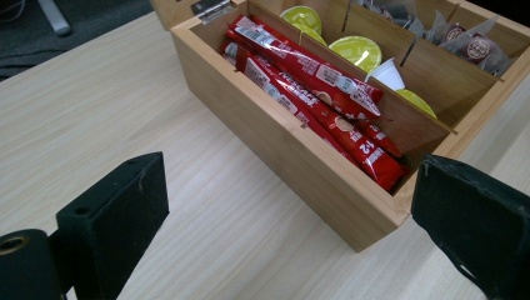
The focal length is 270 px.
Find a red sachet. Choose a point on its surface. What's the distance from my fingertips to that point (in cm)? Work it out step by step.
Where the fingertips would meet: pixel (288, 168), depth ≈ 11.4 cm
Red sachet: pixel (338, 90), depth ≈ 19.2 cm
Ahead = object depth - fingertip depth = 19.2 - 11.4 = 7.8 cm
Right of the fingertips ≈ 4.2 cm
Down from the fingertips ≈ -5.0 cm
Distance = √(ahead² + right² + down²) = √(7.8² + 4.2² + (-5.0)²) = 10.2 cm
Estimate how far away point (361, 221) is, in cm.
17.4
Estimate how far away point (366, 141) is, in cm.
19.0
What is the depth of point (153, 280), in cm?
20.0
